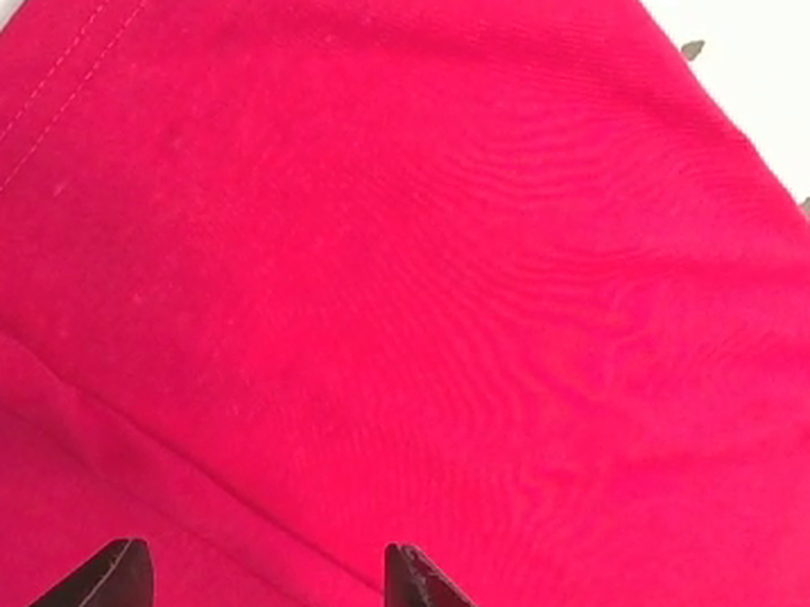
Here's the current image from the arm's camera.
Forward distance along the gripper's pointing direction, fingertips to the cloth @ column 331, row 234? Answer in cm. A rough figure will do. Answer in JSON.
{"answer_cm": 11}
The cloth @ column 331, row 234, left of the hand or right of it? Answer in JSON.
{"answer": "right"}
